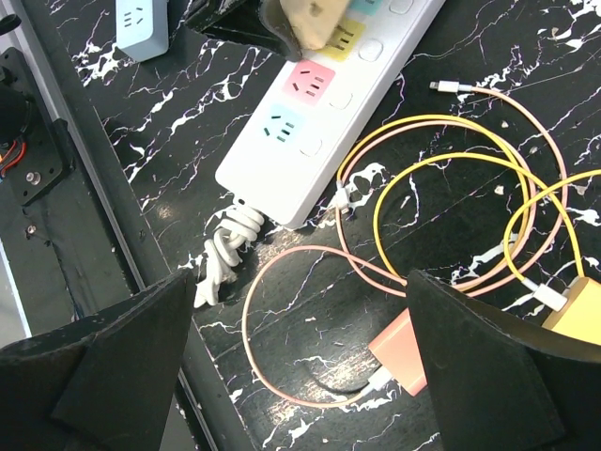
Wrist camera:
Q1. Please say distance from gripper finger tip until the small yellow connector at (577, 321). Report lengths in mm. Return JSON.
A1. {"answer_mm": 171}

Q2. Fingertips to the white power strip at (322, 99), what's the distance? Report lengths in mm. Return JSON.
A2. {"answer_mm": 175}

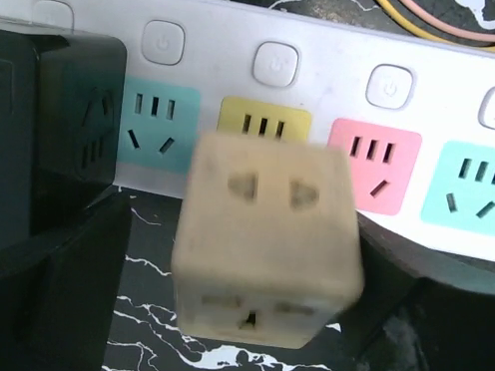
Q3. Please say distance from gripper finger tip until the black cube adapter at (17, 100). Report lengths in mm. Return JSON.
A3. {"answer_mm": 83}

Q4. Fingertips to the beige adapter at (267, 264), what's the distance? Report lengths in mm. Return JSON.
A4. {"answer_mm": 55}

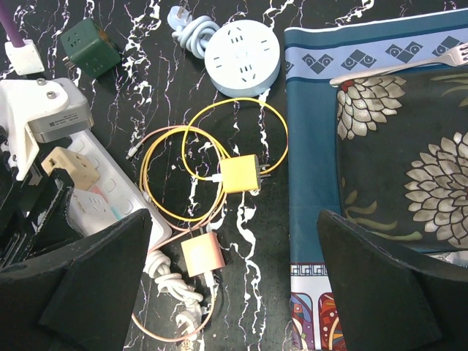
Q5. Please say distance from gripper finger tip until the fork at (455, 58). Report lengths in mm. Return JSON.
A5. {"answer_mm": 360}

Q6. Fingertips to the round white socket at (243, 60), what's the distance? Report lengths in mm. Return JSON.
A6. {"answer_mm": 283}

